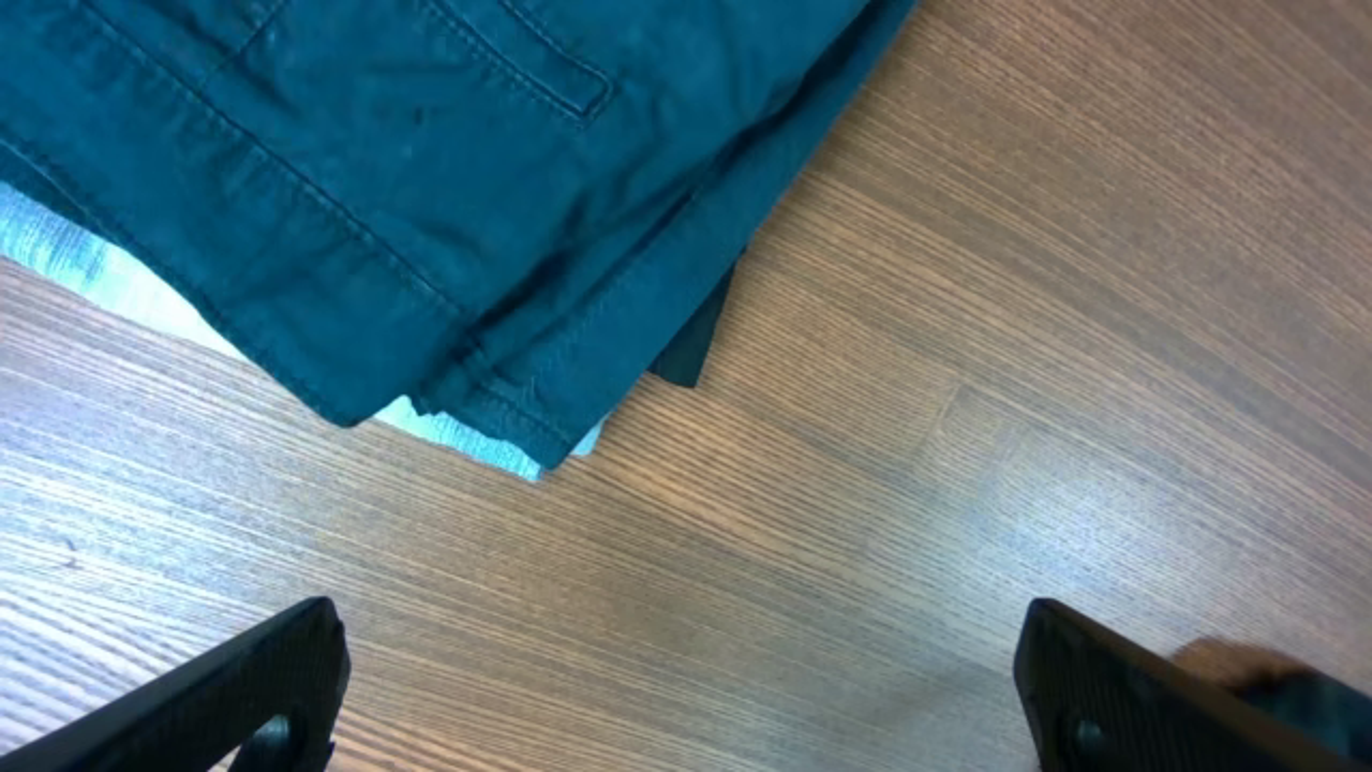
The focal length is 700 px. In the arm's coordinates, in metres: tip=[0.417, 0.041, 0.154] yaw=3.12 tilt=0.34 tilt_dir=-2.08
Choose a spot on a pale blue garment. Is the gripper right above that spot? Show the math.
Pale blue garment: pixel (46, 243)
Spot straight below the gripper: (611, 406)
Error right in the image ≈ -0.163 m
Error up in the image ≈ 0.055 m
Image right, in the arm's axes = (cos(yaw), sin(yaw)) = (cos(3.12), sin(3.12)) = (-1.000, 0.022)
Image up, in the arm's axes = (-sin(yaw), cos(yaw)) = (-0.022, -1.000)
Move = error right × image right + error up × image up = -0.163 × (-1.000, 0.022) + 0.055 × (-0.022, -1.000) = (0.162, -0.059) m
New position = tip + move = (0.417, 0.041) + (0.162, -0.059) = (0.579, -0.018) m
Distance to move = √(0.162² + (-0.059)²) = 0.172 m
Lined up (within 0.02 m)? 0.172 ≥ 0.02, so no
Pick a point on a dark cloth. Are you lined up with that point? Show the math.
Dark cloth: pixel (444, 189)
Spot straight below the gripper: (611, 406)
Error right in the image ≈ -0.042 m
Error up in the image ≈ 0.067 m
Image right, in the arm's axes = (cos(yaw), sin(yaw)) = (cos(3.12), sin(3.12)) = (-1.000, 0.022)
Image up, in the arm's axes = (-sin(yaw), cos(yaw)) = (-0.022, -1.000)
Move = error right × image right + error up × image up = -0.042 × (-1.000, 0.022) + 0.067 × (-0.022, -1.000) = (0.041, -0.068) m
New position = tip + move = (0.417, 0.041) + (0.041, -0.068) = (0.458, -0.027) m
Distance to move = √(0.041² + (-0.068)²) = 0.079 m
Lined up (within 0.02 m)? 0.079 ≥ 0.02, so no
